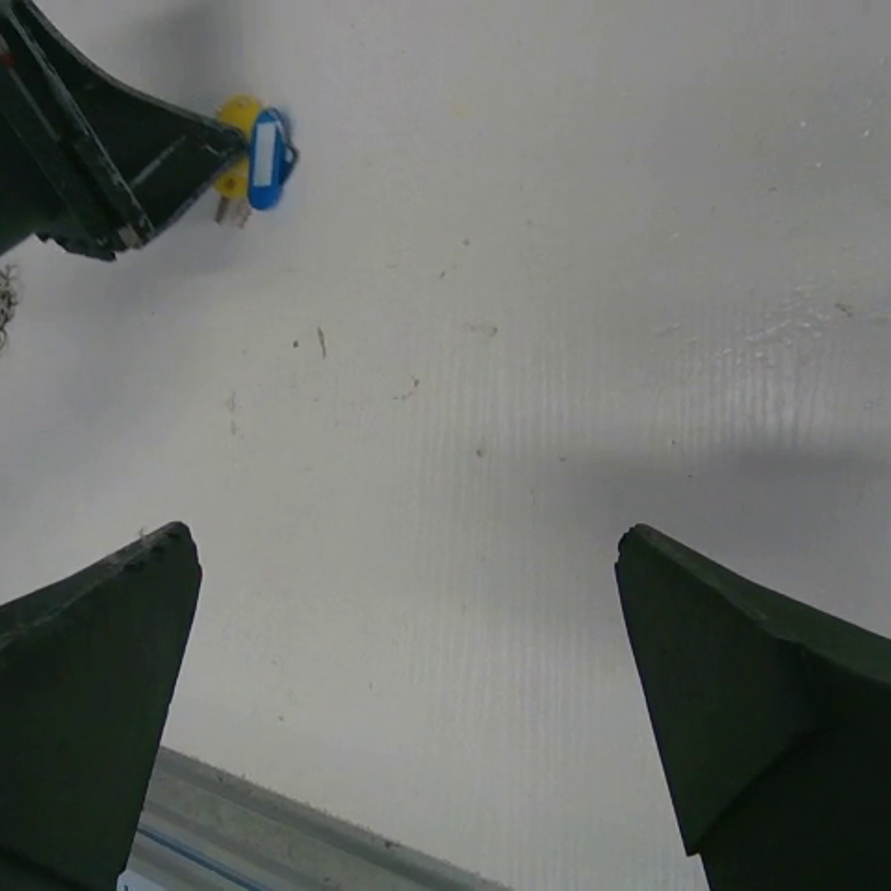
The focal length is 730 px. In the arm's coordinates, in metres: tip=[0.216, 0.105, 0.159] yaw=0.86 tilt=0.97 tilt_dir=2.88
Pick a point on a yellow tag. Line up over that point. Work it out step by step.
Yellow tag: pixel (240, 110)
Going straight down, the gripper lands at: (617, 483)
Offset right in the image ≈ -0.192 m
Offset up in the image ≈ 0.178 m
Image right, in the arm's axes = (cos(yaw), sin(yaw)) = (cos(0.86), sin(0.86)) = (0.652, 0.758)
Image up, in the arm's axes = (-sin(yaw), cos(yaw)) = (-0.758, 0.652)
Move = offset right * image right + offset up * image up = -0.192 * (0.652, 0.758) + 0.178 * (-0.758, 0.652) = (-0.260, -0.029) m
Target = tip + move = (0.216, 0.105) + (-0.260, -0.029) = (-0.044, 0.076) m
Length of the move = sqrt((-0.260)^2 + (-0.029)^2) = 0.262 m
Lined up before moving (within 0.02 m)? 0.262 >= 0.02, so no
